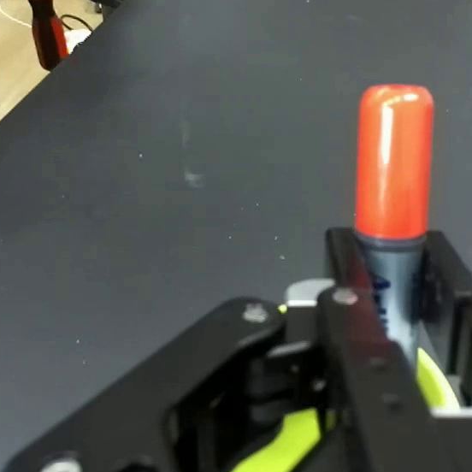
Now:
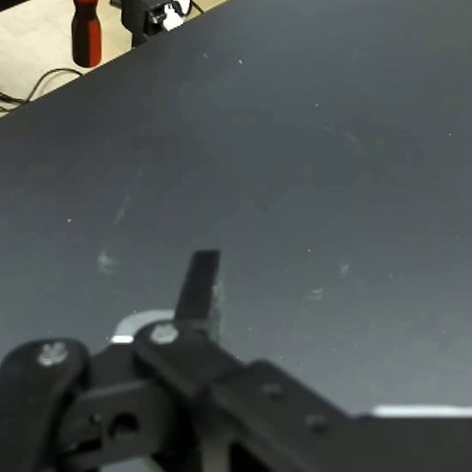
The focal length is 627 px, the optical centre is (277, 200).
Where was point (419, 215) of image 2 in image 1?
[443, 58]
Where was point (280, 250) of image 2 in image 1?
[342, 120]
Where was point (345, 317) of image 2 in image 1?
hidden
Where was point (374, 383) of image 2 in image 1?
out of view
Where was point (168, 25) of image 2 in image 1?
out of view
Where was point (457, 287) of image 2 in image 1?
out of view
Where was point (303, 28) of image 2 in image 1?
out of view
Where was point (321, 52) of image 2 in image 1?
out of view
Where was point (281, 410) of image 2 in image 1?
on the gripper
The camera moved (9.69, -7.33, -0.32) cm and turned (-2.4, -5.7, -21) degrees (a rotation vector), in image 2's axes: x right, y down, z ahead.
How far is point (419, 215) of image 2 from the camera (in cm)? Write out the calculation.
Match in image 1: (443, 58)
Lens distortion: small
With the camera's turn undone = (443, 58) rotated by (2.4, 5.7, 21) degrees = (559, 109)
Parallax in x = 559 - 419 = 140 px
Pixels from centre = 559 - 277 = 282 px
Depth = (focal length * move right - pixels from centre * move ahead) / parallax = (627 * 9.69 - 282 * (-0.32)) / 140 = (6075.63 - (-90.24)) / 140 = 6165.87 / 140 = 44.0 cm
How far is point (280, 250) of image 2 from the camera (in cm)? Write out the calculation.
Match in image 1: (342, 120)
Lens distortion: small
With the camera's turn undone = (342, 120) rotated by (2.4, 5.7, 21) degrees = (435, 133)
Parallax in x = 435 - 280 = 155 px
Pixels from centre = 435 - 277 = 158 px
Depth = (focal length * move right - pixels from centre * move ahead) / parallax = (627 * 9.69 - 158 * (-0.32)) / 155 = (6075.63 - (-50.56)) / 155 = 6126.19 / 155 = 39.5 cm
